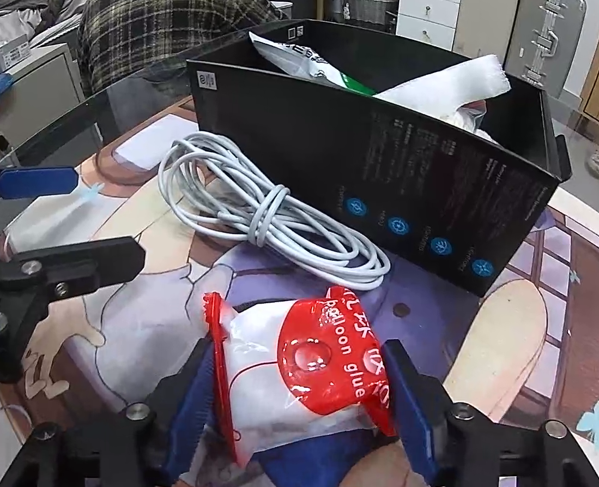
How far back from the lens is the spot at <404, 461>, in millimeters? 98 mm or so.
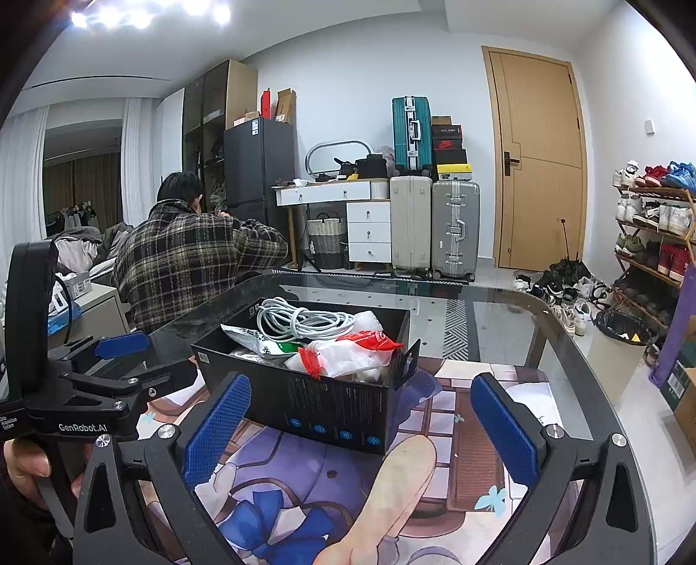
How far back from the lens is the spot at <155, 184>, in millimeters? 2412 mm or so.
